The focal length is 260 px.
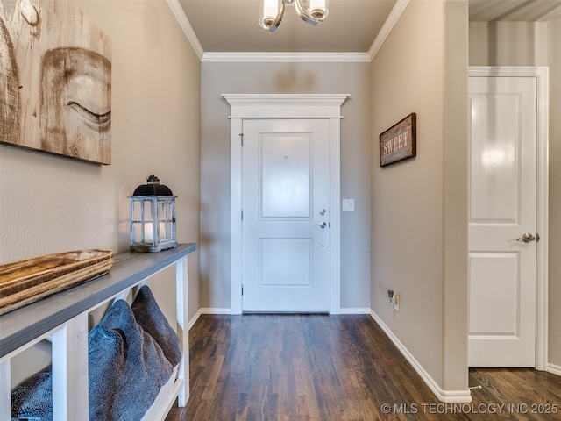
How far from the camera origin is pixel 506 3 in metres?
1.64

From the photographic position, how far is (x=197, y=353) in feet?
6.46

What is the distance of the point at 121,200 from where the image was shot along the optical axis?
1.33m

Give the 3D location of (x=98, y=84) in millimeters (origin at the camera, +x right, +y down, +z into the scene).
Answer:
(-763, -528, 1101)

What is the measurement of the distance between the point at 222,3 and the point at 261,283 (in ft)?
7.96

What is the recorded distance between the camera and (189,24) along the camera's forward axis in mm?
2207

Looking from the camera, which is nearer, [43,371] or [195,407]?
[43,371]

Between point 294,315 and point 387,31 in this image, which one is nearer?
point 387,31

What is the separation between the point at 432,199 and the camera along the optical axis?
5.13 feet

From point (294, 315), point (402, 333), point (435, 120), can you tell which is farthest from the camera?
point (294, 315)

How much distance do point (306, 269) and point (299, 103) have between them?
65.8 inches

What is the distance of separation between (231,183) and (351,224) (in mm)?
1276

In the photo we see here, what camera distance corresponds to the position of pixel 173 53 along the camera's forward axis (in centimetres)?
199

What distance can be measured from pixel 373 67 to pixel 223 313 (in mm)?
2887

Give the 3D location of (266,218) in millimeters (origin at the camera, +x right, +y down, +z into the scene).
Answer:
(-137, 84, 2650)

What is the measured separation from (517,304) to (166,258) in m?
2.21

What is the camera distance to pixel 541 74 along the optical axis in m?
1.74

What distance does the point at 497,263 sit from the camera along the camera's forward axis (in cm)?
175

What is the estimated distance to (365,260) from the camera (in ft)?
8.80

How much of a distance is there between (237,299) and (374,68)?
2.66 metres

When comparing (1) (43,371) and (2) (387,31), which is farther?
(2) (387,31)

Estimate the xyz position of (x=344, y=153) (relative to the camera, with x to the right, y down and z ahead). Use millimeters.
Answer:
(647, -584, 2668)

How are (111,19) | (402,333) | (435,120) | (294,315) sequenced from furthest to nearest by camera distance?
(294,315)
(402,333)
(435,120)
(111,19)
